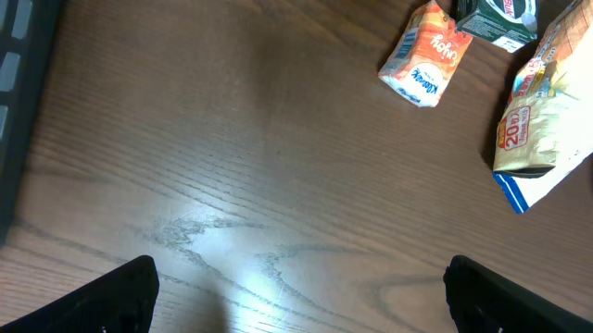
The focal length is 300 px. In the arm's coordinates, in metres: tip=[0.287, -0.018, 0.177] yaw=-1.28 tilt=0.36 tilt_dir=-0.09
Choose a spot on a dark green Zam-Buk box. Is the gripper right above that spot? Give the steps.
Dark green Zam-Buk box: at (498, 21)
Where the gripper would land: (269, 179)
Error right in the picture ≈ 0.181 m
Error up in the picture ≈ 0.134 m
Picture right, in the arm's axes = (cos(yaw), sin(yaw)) = (cos(-1.28), sin(-1.28)) = (0.287, -0.958)
Picture up, in the arm's axes = (-sin(yaw), cos(yaw)) = (0.958, 0.287)
Move = error right × picture right + error up × picture up = 0.181 × (0.287, -0.958) + 0.134 × (0.958, 0.287) = (0.180, -0.135) m
Target = tip + move = (0.287, -0.018) + (0.180, -0.135) = (0.467, -0.153) m
Length of the move = √(0.180² + (-0.135)²) = 0.225 m
Lined up (within 0.02 m)? 0.225 ≥ 0.02, so no
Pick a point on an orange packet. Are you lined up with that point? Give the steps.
Orange packet: at (419, 68)
Where the gripper would land: (269, 179)
Error right in the picture ≈ 0.121 m
Error up in the picture ≈ 0.096 m
Picture right, in the arm's axes = (cos(yaw), sin(yaw)) = (cos(-1.28), sin(-1.28)) = (0.287, -0.958)
Picture up, in the arm's axes = (-sin(yaw), cos(yaw)) = (0.958, 0.287)
Move = error right × picture right + error up × picture up = 0.121 × (0.287, -0.958) + 0.096 × (0.958, 0.287) = (0.127, -0.088) m
Target = tip + move = (0.287, -0.018) + (0.127, -0.088) = (0.414, -0.106) m
Length of the move = √(0.127² + (-0.088)²) = 0.155 m
Lined up (within 0.02 m)? 0.155 ≥ 0.02, so no
